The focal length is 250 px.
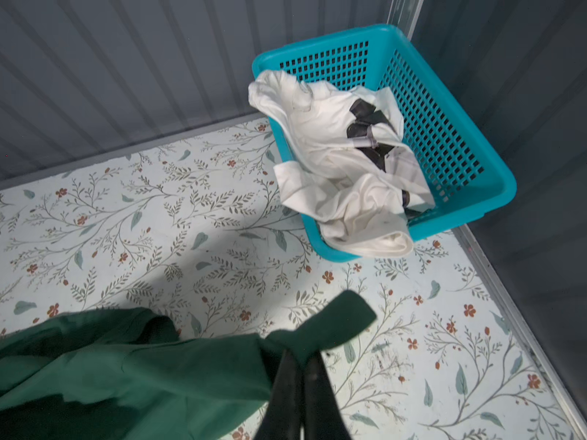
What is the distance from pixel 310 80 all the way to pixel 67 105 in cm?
40.4

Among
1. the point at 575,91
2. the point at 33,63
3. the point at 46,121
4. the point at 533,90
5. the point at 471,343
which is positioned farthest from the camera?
the point at 46,121

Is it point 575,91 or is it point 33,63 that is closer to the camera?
point 575,91

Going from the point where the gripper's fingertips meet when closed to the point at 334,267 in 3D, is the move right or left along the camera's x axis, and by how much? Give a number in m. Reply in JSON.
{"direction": "right", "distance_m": 0.058}

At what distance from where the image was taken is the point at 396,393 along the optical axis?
30.3 cm

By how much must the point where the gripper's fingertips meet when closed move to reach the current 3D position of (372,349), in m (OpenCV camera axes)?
(0.100, 0.111, 0.228)

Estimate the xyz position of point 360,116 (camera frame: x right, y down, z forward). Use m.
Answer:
(0.124, -0.179, 0.445)

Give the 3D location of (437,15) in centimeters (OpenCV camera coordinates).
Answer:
(22.1, -29.3, 36.2)

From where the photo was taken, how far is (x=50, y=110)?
16.29 inches

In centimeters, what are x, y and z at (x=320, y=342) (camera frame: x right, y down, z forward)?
(1.0, 4.0, 8.6)

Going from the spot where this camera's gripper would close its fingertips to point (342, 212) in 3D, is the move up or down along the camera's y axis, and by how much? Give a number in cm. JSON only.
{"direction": "up", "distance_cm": 5.8}

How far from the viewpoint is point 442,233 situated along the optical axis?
37.6 centimetres

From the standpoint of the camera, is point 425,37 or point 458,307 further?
point 425,37

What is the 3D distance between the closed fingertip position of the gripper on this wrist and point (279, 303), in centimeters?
26.7

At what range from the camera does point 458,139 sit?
13.47 inches

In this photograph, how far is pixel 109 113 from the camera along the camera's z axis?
44.5 cm

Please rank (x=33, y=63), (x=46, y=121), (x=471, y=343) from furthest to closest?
1. (x=46, y=121)
2. (x=33, y=63)
3. (x=471, y=343)

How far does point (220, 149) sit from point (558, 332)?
0.579 m

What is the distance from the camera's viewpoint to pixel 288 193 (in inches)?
11.67

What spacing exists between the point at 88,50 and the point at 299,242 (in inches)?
15.55

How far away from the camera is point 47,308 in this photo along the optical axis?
37.3 centimetres

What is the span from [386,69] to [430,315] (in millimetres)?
400

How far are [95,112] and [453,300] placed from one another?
63.5cm

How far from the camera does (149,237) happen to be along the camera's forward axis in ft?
1.336

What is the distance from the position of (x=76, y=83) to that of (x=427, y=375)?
24.95 inches

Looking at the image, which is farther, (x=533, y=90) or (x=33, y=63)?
(x=33, y=63)

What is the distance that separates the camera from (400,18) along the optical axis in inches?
16.50
